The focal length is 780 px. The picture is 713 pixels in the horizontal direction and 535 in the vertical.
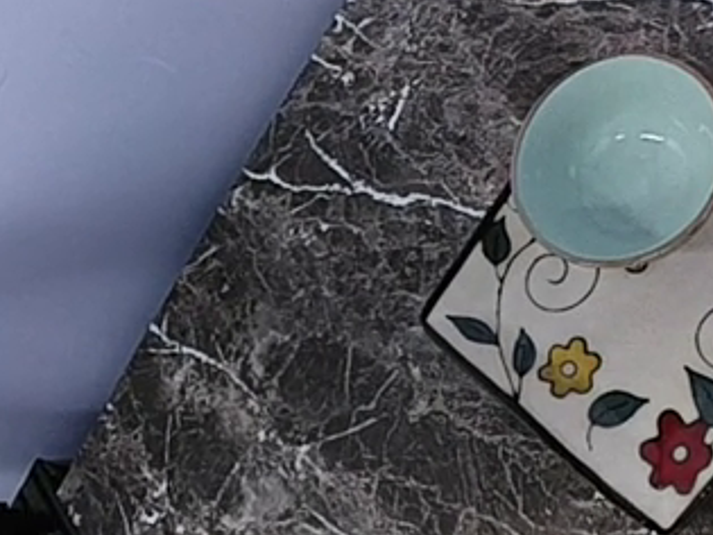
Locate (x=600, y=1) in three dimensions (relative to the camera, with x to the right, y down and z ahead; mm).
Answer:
(172, -184, 503)

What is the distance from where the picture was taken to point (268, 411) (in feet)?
1.818

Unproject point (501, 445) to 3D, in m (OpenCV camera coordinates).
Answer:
(0.085, 0.102, 0.436)

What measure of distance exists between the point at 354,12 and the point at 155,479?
17.07 inches

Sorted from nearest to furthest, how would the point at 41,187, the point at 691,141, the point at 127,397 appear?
the point at 691,141 → the point at 41,187 → the point at 127,397

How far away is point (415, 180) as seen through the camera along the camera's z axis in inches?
21.65

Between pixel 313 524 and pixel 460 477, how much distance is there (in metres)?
0.112

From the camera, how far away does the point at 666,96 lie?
0.384 m

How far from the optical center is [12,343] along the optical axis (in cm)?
64.5

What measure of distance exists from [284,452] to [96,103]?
1.076 feet

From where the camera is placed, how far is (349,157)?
59.8 cm

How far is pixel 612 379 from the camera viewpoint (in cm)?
40.1

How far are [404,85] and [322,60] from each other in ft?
0.348

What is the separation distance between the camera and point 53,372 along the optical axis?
2.231 ft

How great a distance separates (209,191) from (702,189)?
47.6 cm

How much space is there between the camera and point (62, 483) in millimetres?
694

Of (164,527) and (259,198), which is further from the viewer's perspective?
(259,198)

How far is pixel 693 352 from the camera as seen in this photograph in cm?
37.9

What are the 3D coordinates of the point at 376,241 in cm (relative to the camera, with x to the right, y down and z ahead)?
(1.4, -1.8, 55.1)

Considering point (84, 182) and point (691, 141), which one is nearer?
point (691, 141)

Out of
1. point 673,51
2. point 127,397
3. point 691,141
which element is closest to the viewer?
point 691,141

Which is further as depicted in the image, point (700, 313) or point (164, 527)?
point (164, 527)

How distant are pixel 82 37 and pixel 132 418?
0.328 m
